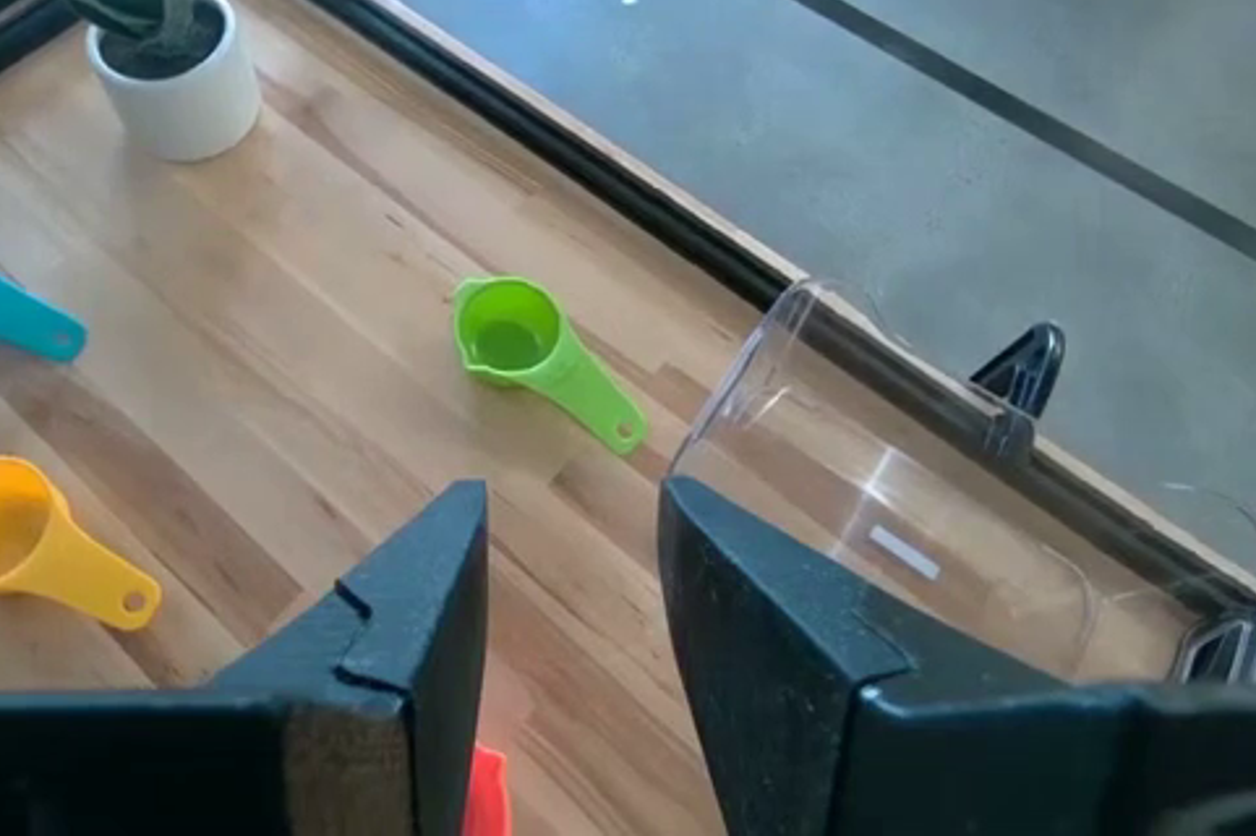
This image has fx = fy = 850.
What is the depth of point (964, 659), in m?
0.063
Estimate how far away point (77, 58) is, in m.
0.643
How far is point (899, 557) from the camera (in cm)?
48.6
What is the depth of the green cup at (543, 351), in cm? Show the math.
Real size ≈ 11.6 cm
Endpoints: (455, 304), (626, 395)
Apparent size = √((626 − 455)² + (395 − 304)²) = 194 px
Distance from the camera = focal length × real size / apparent size = 850 × 11.6 / 194 = 50.8 cm
